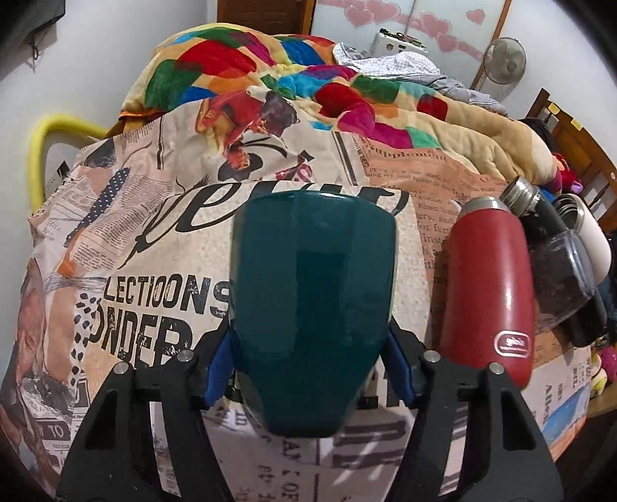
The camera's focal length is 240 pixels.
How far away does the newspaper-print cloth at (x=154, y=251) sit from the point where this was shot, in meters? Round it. 0.16 meters.
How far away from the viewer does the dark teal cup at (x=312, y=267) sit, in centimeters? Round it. 8 centimeters.
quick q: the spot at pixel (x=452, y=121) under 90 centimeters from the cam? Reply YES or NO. YES.
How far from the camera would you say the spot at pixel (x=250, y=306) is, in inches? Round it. 3 inches.
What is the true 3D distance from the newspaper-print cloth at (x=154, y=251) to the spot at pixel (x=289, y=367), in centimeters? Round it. 14 centimeters.
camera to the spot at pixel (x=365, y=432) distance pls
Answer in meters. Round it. 0.10 meters.
